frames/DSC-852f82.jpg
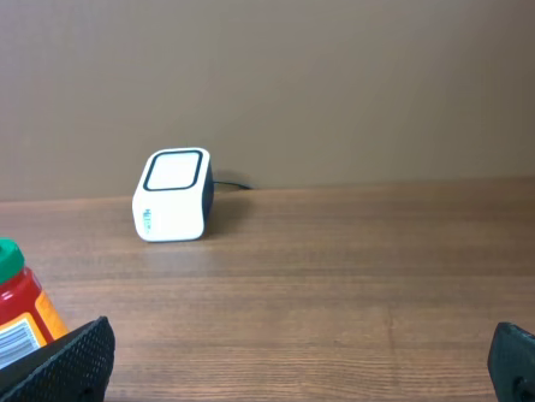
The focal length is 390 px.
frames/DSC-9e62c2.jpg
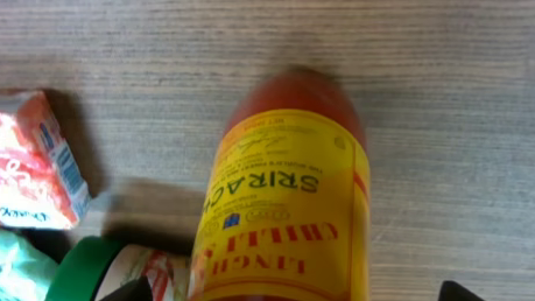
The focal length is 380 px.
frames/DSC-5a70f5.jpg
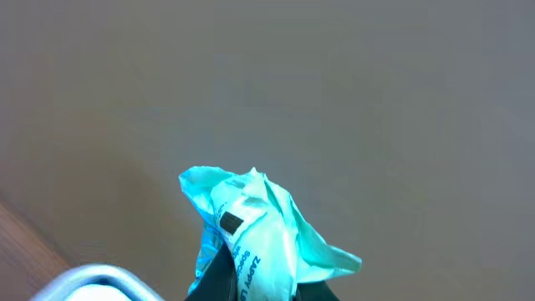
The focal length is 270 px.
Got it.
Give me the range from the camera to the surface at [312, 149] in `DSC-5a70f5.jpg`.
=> 19.3 cm
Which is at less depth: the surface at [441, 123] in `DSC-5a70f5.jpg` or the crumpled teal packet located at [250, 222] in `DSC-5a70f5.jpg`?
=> The crumpled teal packet located at [250, 222] in `DSC-5a70f5.jpg`
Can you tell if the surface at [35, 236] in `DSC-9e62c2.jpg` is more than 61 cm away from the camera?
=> No
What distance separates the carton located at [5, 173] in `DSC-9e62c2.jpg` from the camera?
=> 19.4 cm
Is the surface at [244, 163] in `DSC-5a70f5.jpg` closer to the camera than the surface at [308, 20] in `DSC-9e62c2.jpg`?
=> No
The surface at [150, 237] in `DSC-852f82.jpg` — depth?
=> 52.2 cm
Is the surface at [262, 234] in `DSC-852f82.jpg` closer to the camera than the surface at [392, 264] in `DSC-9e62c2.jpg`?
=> No
